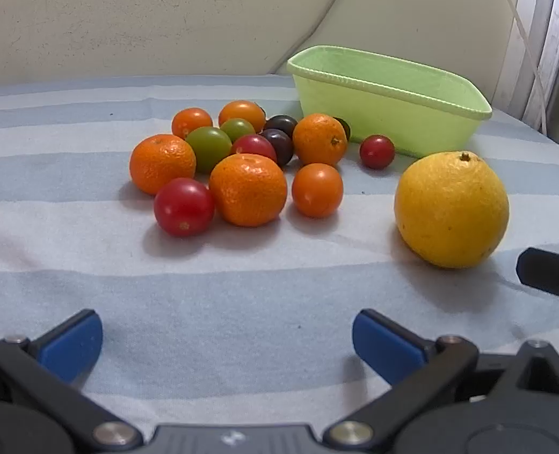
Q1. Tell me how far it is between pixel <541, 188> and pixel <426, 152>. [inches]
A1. 5 in

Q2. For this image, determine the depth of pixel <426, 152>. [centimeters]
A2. 31 cm

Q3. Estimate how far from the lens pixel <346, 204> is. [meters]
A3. 0.24 m

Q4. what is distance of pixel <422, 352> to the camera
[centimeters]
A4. 10 cm

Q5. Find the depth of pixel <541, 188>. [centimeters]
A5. 31 cm

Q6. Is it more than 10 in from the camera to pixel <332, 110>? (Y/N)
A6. Y

